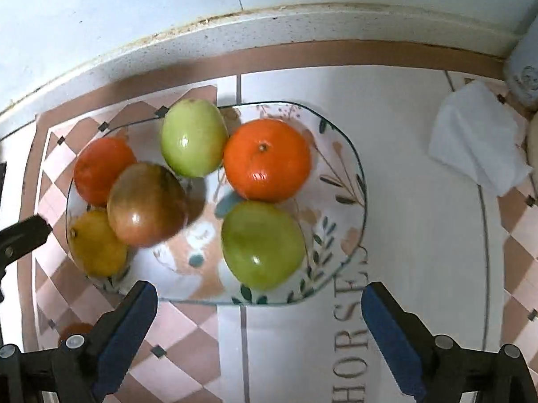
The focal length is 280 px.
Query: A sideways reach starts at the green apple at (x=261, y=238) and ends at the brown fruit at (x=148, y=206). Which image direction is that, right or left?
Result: Left.
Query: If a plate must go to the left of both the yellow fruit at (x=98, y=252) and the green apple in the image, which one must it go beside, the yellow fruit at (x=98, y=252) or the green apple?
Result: The yellow fruit.
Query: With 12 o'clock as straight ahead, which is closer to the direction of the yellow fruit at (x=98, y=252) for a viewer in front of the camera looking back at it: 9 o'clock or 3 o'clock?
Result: 3 o'clock.
